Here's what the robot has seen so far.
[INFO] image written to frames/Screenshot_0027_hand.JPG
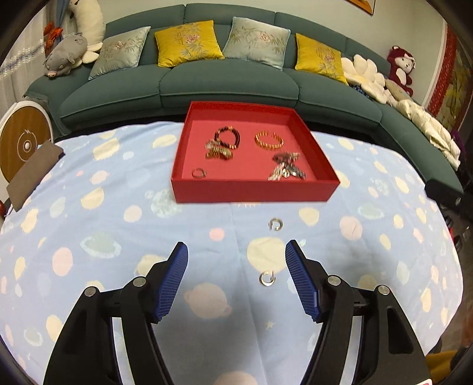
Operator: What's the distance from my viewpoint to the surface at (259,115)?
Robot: about 395 millimetres
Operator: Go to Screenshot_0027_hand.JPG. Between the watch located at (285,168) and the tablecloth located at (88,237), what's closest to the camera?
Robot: the tablecloth
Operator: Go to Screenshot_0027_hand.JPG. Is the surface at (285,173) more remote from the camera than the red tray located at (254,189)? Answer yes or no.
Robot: yes
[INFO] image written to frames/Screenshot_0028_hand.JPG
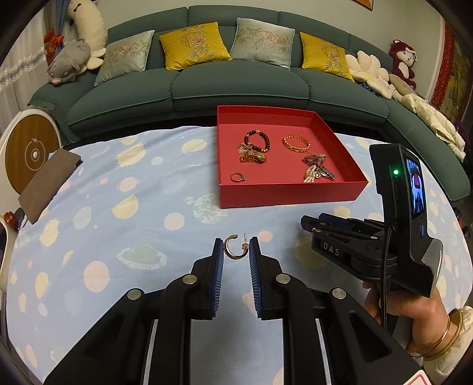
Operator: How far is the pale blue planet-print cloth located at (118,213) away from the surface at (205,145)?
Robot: about 209 millimetres
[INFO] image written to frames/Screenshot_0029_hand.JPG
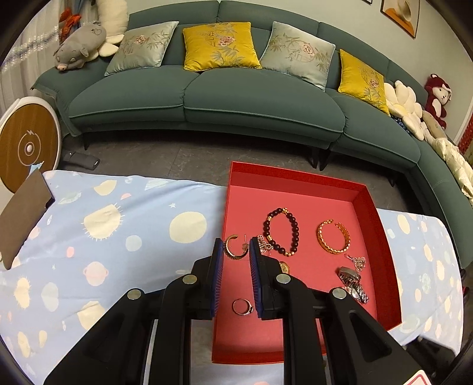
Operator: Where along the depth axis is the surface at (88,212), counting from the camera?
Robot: about 214 millimetres
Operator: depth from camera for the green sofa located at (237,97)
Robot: about 633 millimetres
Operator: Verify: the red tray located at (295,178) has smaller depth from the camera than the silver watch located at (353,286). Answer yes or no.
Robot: no
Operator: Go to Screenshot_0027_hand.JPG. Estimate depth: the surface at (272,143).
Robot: about 364 millimetres
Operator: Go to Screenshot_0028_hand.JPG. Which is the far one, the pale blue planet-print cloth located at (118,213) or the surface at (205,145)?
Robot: the surface at (205,145)
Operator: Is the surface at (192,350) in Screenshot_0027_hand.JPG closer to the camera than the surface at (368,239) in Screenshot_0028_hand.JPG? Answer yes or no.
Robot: no
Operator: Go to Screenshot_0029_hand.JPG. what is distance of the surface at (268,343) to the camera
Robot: about 156 millimetres
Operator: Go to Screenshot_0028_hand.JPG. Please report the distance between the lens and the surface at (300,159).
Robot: about 342 millimetres
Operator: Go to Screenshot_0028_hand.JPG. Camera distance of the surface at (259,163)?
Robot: about 325 millimetres
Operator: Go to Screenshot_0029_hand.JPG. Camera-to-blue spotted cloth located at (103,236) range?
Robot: about 204 millimetres
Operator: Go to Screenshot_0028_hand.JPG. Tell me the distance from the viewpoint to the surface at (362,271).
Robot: about 103 millimetres
